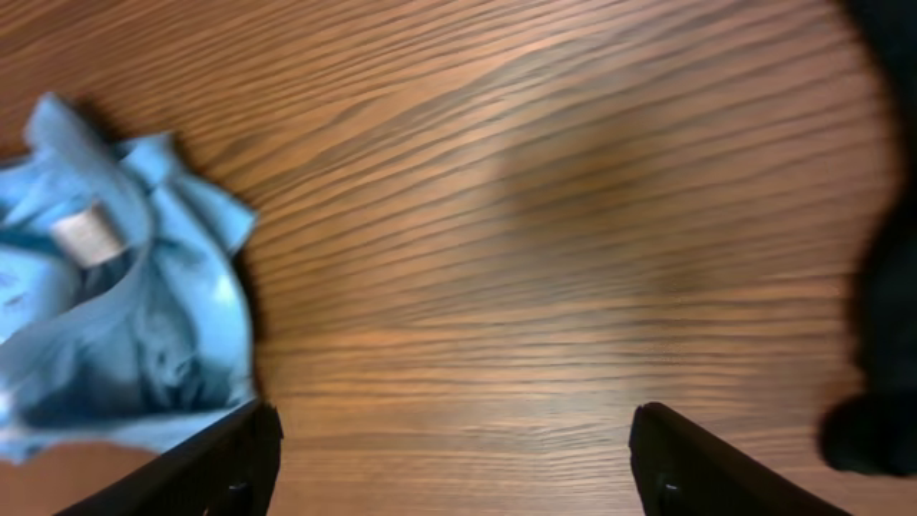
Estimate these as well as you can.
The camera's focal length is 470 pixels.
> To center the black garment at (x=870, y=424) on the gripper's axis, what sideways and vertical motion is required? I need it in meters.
Move 0.191 meters to the right and 0.087 meters down.
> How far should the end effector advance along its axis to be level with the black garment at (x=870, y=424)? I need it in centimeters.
Something like 9.0 centimeters.
